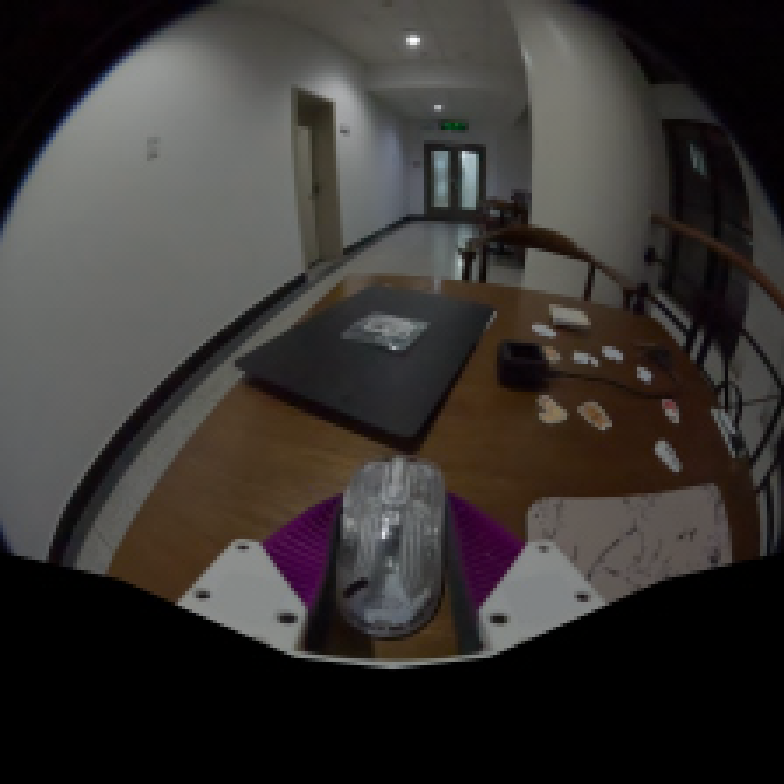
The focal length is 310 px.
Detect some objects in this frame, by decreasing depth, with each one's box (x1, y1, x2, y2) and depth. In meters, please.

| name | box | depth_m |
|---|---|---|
| wooden chair | [458, 224, 637, 312] | 1.046 |
| clear plastic packet | [343, 312, 427, 354] | 0.373 |
| black laptop | [238, 287, 494, 441] | 0.282 |
| small sticker | [536, 396, 567, 424] | 0.276 |
| small sticker | [578, 402, 612, 430] | 0.273 |

